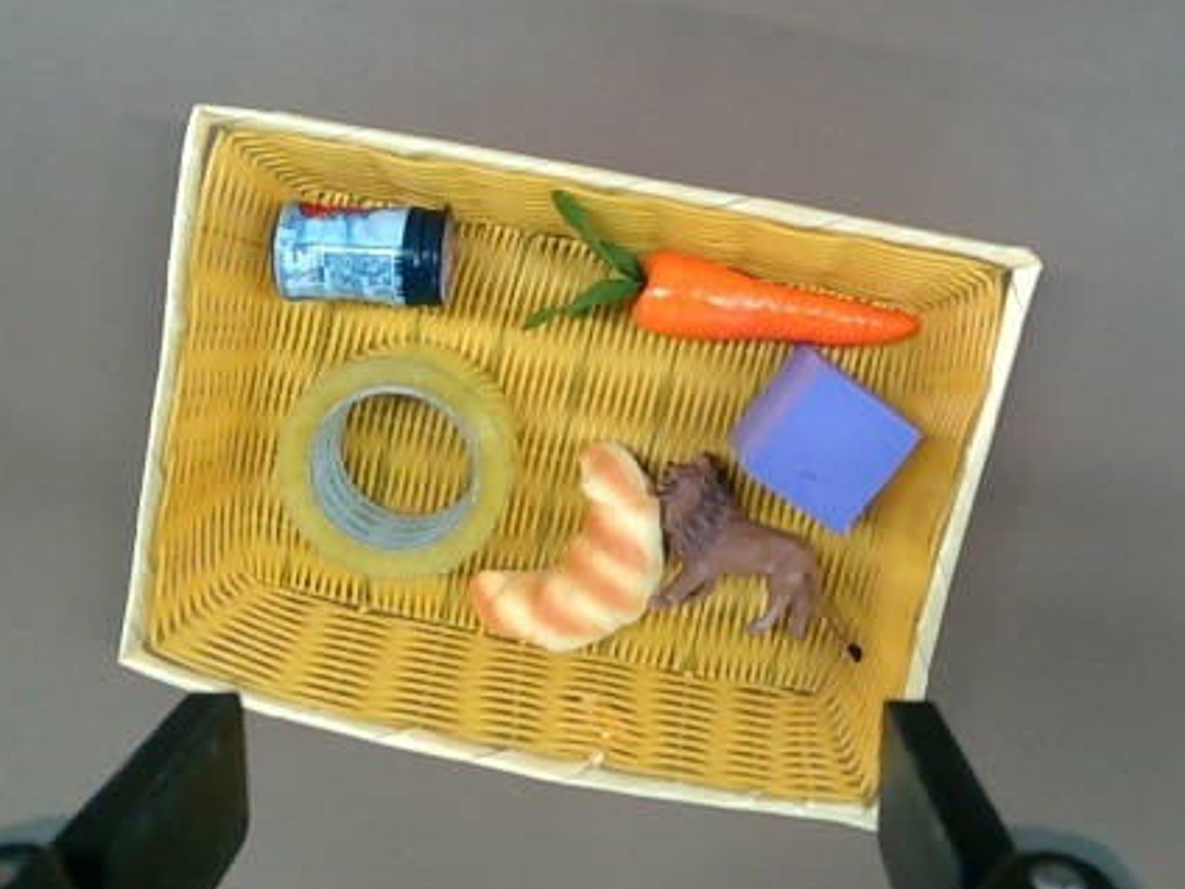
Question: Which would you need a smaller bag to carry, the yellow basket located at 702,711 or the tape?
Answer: the tape

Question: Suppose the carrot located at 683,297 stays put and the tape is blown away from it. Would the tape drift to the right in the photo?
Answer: no

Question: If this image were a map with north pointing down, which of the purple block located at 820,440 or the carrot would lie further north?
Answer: the purple block

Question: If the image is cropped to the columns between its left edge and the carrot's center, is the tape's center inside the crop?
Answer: yes

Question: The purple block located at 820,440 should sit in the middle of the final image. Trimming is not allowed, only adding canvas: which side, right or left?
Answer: right

